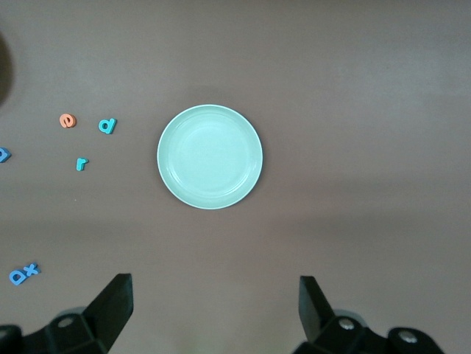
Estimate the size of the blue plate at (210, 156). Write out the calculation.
Actual span ≈ 19.8 cm
Edge pixels: (172, 119), (247, 194)
Span in pixels = √((247 - 172)² + (194 - 119)²) = 106 px
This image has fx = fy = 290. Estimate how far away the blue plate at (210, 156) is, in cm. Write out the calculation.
Distance from the camera = focal length · actual span / span in pixels = 290 · 19.8 / 106 = 54.2 cm
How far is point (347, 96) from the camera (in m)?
0.544
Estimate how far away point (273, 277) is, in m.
0.612
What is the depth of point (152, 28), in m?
0.516
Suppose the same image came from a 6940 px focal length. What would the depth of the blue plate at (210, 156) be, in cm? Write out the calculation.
Distance from the camera = focal length · actual span / span in pixels = 6940 · 19.8 / 106 = 1296.3 cm
